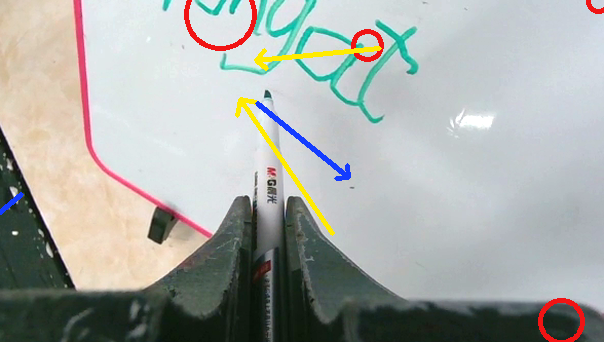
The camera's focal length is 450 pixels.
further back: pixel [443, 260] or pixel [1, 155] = pixel [1, 155]
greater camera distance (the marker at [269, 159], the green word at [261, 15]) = the green word
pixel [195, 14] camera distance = 242 millimeters
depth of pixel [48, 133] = 410 millimeters
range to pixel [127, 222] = 387 millimeters
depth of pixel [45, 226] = 400 millimeters
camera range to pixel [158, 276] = 376 millimeters
